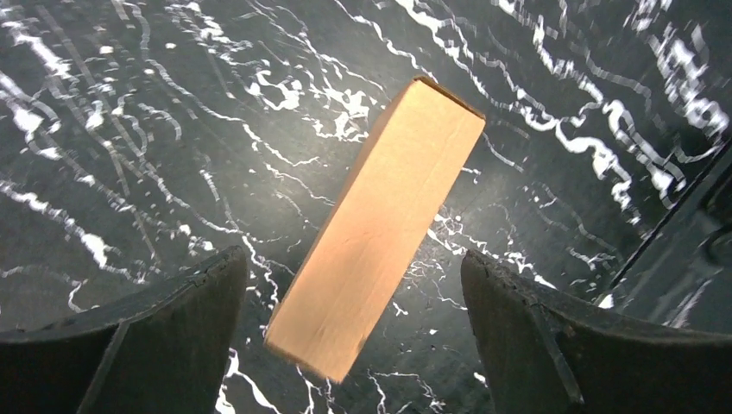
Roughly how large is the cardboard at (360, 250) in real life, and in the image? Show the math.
True size ~ 18.0 cm
Edges: (299, 364), (447, 92)
Size in the image = sqrt((447 - 299)**2 + (364 - 92)**2) = 310 px
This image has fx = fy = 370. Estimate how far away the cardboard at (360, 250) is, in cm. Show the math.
Distance = focal length * true size / size in the image = 370 * 18.0 / 310 = 21.5 cm
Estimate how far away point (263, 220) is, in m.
0.300
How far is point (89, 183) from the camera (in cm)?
28.6
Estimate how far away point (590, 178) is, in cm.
33.2
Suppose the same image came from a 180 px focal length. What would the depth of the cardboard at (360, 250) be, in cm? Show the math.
Distance = focal length * true size / size in the image = 180 * 18.0 / 310 = 10.5 cm
